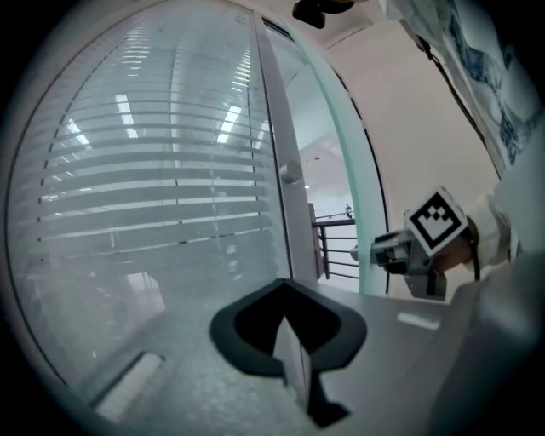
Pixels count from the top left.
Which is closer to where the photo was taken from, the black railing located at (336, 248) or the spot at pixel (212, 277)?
spot at pixel (212, 277)
